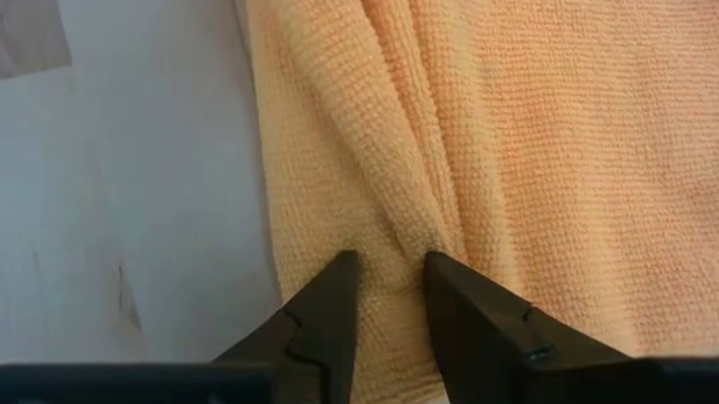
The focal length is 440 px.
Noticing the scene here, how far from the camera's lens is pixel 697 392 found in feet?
0.118

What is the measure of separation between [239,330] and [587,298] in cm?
9.0

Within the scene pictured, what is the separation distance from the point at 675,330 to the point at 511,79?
8.4 centimetres

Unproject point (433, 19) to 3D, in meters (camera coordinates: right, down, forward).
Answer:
(0.019, -0.046, 0.111)

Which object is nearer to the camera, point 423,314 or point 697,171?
point 423,314

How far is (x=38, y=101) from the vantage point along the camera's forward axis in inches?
3.95

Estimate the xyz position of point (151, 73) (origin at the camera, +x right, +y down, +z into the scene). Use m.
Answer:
(-0.052, -0.032, 0.107)

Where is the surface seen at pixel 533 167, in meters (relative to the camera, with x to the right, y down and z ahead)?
(0.047, -0.009, 0.120)

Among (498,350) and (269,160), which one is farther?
(269,160)

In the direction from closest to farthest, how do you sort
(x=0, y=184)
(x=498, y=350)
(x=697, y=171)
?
(x=498, y=350) → (x=0, y=184) → (x=697, y=171)

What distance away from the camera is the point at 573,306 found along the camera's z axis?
117 millimetres

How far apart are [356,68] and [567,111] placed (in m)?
0.064

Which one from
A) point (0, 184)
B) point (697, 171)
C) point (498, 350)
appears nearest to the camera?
point (498, 350)

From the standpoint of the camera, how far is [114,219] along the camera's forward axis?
0.101 m

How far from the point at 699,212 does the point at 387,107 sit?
103 millimetres

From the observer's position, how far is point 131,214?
0.335ft

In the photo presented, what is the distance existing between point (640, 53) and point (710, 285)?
7.1 cm

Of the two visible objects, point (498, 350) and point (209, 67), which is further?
point (209, 67)

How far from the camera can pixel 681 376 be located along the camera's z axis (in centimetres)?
3.6

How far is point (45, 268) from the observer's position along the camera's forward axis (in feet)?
0.317

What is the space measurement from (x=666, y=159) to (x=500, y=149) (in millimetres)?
56

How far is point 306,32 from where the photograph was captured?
0.102 metres

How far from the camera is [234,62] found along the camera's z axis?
0.112m
